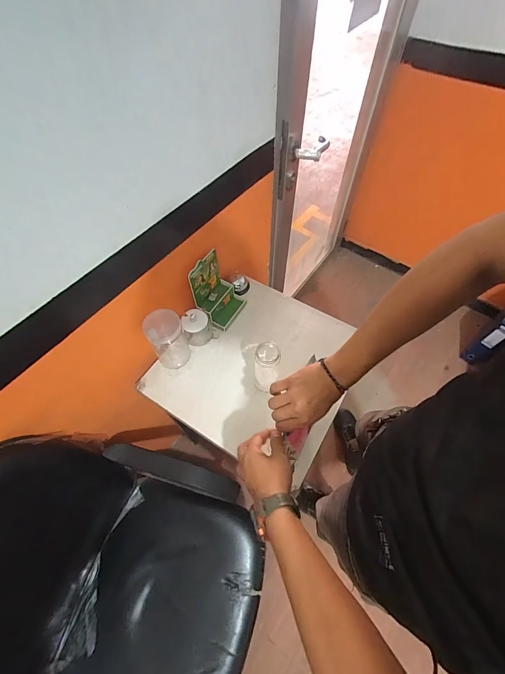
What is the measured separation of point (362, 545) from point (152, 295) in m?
0.735

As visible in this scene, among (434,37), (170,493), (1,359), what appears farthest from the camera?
(434,37)

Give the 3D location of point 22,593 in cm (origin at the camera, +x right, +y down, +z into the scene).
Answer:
(-53.9, 60.3, 70.8)

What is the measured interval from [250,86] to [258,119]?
0.103 meters

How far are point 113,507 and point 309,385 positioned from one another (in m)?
0.774

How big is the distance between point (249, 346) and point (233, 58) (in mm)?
650

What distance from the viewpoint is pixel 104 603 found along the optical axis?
80.2cm

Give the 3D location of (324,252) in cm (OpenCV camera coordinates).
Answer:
(44.6, -52.1, 186.6)

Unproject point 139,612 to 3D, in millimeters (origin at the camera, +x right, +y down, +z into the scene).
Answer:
(-296, 719, 788)

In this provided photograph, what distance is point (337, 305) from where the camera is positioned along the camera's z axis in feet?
5.944

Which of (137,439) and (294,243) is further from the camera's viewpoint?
(294,243)

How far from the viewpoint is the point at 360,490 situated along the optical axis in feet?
1.502

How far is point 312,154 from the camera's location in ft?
2.820

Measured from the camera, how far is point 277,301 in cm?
95.4

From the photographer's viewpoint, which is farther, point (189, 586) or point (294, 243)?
point (294, 243)

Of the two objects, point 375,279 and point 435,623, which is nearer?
point 435,623

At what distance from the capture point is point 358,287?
1.845 m

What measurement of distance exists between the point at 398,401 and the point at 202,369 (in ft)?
3.841

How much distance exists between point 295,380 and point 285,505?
194 millimetres

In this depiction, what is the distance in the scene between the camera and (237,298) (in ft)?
3.124

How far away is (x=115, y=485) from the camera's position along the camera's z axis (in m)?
0.908

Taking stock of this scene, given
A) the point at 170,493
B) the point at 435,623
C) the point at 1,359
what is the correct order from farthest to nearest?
the point at 170,493
the point at 1,359
the point at 435,623

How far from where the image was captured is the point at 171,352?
0.860m
